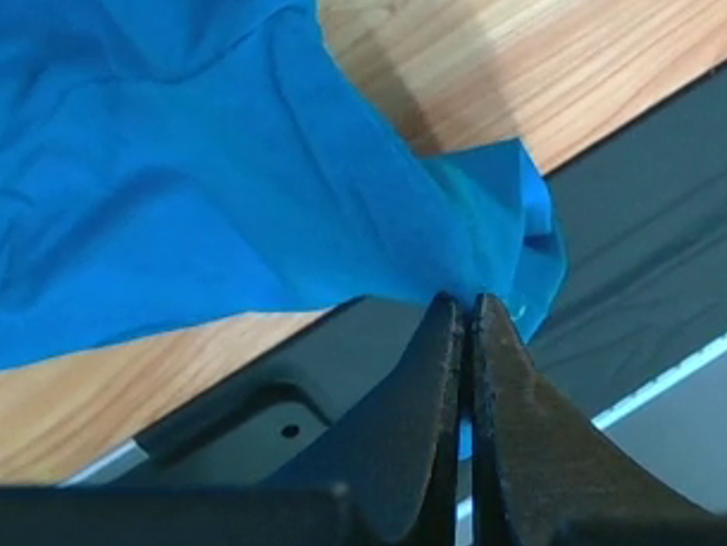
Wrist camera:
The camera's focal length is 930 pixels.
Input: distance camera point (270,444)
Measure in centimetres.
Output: ~33.4 cm
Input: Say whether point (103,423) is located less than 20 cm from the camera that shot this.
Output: nope
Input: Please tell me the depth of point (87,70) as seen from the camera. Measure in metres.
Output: ~0.236 m
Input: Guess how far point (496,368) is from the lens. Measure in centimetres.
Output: ~10.7 cm
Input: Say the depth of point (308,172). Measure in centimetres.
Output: ~24.4 cm
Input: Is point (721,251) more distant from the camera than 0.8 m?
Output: nope
